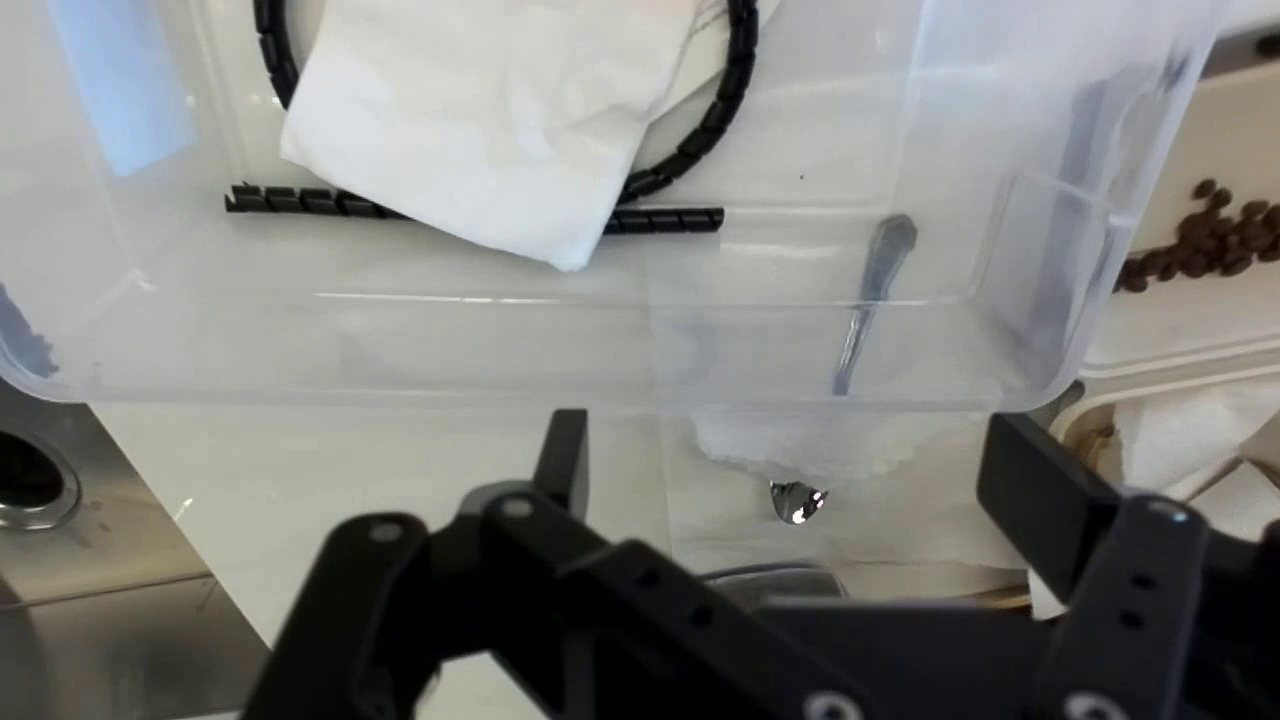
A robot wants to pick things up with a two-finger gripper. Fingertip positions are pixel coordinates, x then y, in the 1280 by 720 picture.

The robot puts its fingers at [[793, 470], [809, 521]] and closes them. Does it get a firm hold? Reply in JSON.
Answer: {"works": true}

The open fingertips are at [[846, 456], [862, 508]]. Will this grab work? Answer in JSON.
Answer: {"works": false, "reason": "misses"}

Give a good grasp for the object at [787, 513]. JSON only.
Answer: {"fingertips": [[794, 459], [803, 531]]}

